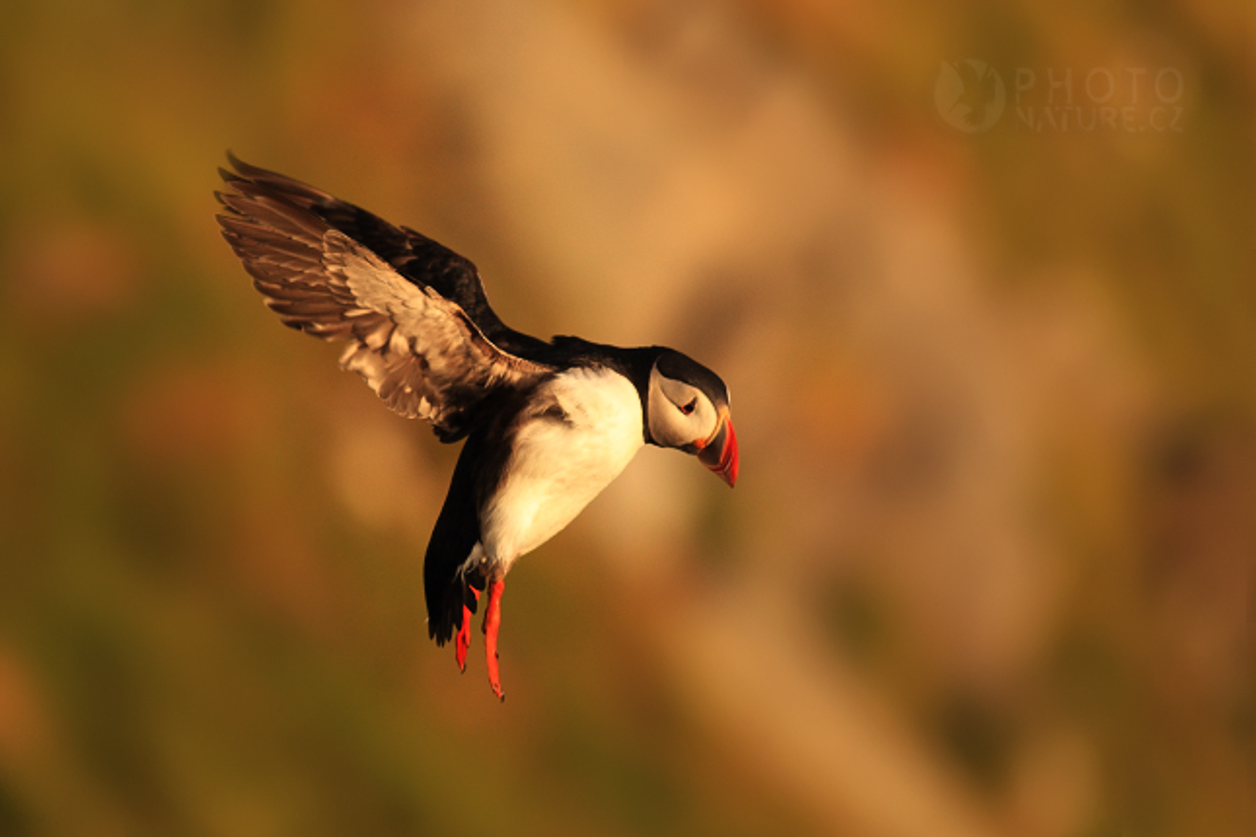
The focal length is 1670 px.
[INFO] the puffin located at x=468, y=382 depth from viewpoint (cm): 93.6
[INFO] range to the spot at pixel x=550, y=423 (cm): 92.2
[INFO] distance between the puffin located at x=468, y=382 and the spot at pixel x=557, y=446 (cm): 6.4
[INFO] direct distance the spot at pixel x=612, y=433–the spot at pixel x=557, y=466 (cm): 3.5
